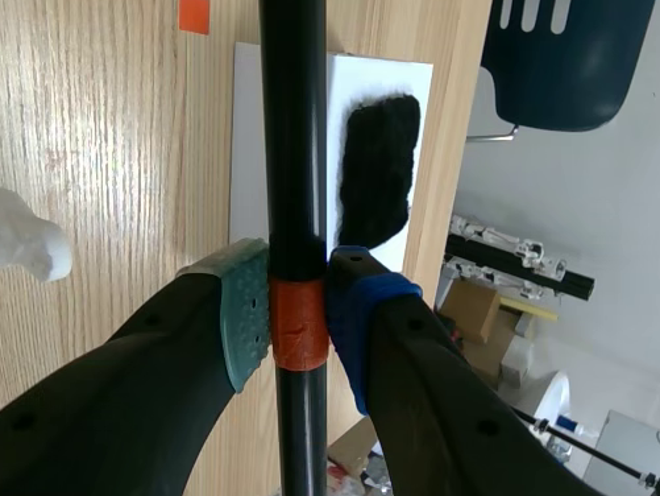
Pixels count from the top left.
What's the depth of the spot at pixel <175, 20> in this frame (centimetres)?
27.6 centimetres

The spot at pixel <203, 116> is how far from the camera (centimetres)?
30.9 centimetres

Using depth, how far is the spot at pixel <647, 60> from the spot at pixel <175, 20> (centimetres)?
126.6 centimetres

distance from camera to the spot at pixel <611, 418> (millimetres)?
2253 millimetres

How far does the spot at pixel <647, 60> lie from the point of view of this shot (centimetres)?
117.6 centimetres

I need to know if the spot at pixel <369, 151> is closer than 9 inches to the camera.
no

